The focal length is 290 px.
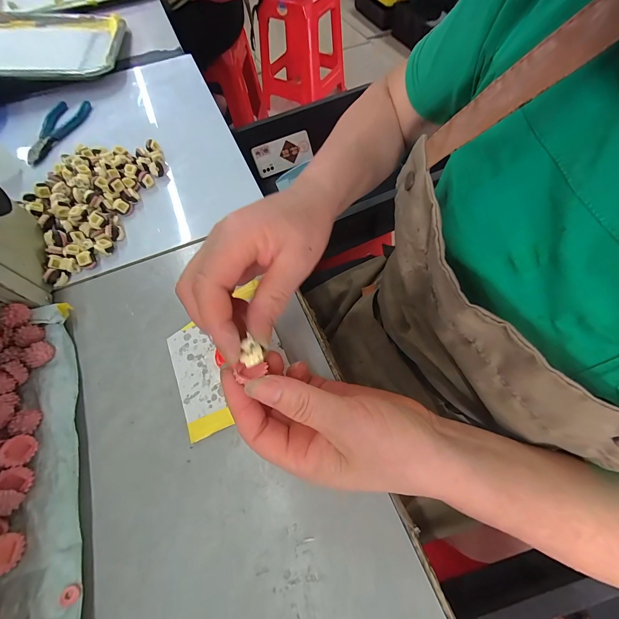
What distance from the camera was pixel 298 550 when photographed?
0.188 metres

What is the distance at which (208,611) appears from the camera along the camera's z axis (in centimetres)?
18.0

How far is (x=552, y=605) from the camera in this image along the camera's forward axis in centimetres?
30.4

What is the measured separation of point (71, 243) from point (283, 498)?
31.2 cm

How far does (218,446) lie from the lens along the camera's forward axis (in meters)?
0.218

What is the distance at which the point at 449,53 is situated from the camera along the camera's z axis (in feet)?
0.746

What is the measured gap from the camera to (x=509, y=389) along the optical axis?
19.1cm

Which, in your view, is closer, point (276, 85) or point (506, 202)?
point (506, 202)

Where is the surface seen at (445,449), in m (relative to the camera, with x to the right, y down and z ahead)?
(0.079, 0.081, 0.168)

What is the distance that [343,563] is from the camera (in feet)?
0.607

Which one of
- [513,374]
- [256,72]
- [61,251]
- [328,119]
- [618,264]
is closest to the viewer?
[618,264]

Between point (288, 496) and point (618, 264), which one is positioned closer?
point (618, 264)

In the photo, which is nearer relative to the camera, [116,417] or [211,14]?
[116,417]

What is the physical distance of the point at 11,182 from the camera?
0.361 m

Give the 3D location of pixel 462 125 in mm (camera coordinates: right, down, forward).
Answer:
(89, -107, 170)

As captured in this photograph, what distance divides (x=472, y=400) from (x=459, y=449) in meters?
0.096

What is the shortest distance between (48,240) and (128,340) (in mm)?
137

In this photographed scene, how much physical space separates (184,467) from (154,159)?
1.118 ft

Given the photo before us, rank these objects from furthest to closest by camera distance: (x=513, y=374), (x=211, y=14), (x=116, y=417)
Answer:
(x=211, y=14), (x=116, y=417), (x=513, y=374)

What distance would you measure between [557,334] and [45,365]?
0.371 metres

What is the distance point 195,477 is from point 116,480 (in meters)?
0.056

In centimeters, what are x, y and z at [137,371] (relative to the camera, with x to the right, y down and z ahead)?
(-14.5, 5.2, 24.5)

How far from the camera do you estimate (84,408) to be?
232 millimetres
